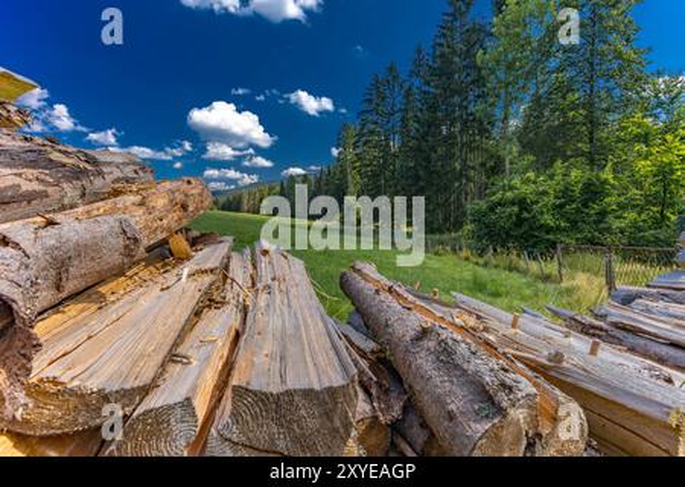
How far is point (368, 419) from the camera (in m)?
1.723
